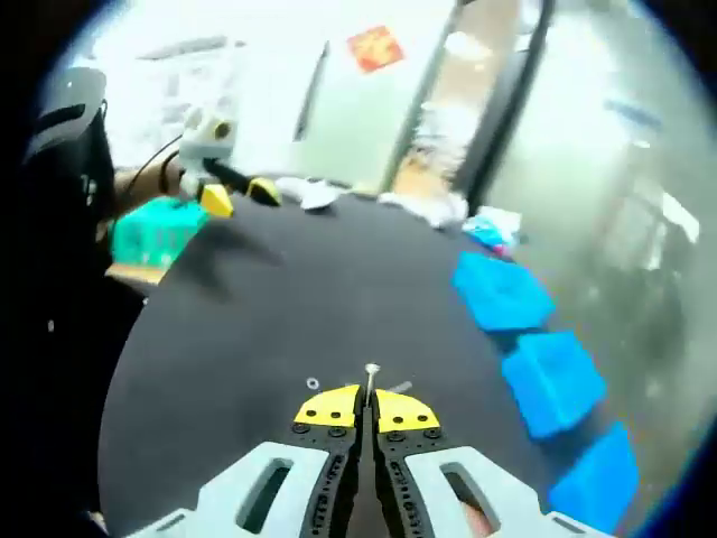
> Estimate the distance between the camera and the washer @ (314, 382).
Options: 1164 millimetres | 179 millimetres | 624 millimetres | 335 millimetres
179 millimetres
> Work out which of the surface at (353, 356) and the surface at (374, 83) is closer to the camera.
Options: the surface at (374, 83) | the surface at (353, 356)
the surface at (353, 356)
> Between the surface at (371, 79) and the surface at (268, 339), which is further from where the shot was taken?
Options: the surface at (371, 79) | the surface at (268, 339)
the surface at (371, 79)
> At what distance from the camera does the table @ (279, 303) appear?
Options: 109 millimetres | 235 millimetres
235 millimetres
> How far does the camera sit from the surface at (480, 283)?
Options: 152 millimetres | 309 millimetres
309 millimetres
